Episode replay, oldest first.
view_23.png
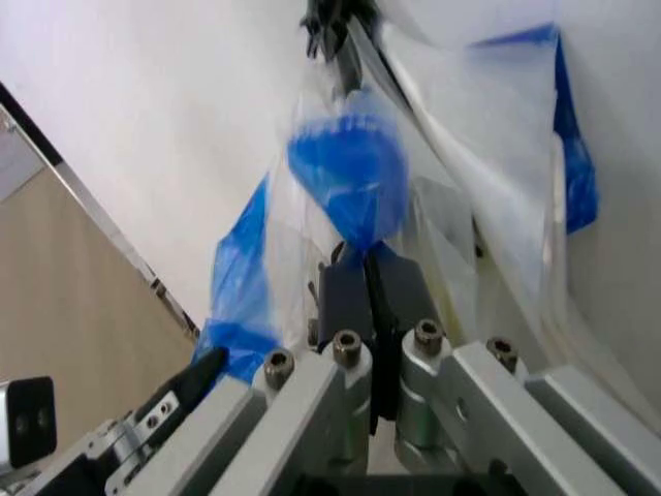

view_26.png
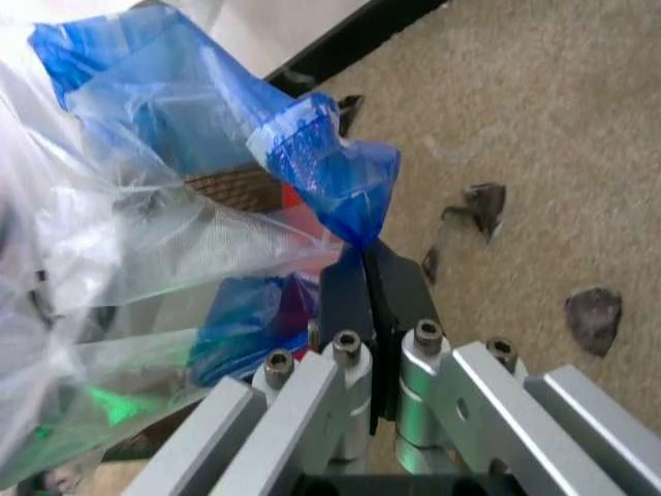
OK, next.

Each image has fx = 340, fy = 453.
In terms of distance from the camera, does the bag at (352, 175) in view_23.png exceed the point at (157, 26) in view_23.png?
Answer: no
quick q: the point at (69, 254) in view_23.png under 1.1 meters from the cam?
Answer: no
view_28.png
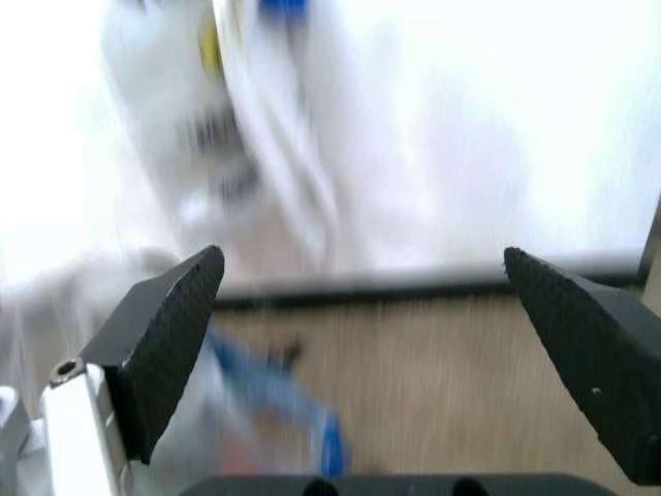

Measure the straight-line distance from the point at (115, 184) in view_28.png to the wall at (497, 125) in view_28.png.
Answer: ~0.587 meters
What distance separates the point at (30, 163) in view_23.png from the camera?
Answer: ~1.740 meters
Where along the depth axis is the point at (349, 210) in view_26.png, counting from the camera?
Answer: ~0.118 meters
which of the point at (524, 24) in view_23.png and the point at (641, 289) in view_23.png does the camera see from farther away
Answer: the point at (641, 289) in view_23.png
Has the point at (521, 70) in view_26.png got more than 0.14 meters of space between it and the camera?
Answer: yes
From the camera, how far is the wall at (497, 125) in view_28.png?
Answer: ~0.413 meters
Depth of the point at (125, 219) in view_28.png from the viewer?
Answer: ~0.594 meters
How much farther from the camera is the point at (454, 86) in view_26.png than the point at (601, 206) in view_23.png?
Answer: 0.121 meters
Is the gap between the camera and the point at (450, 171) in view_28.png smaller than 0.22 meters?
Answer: no
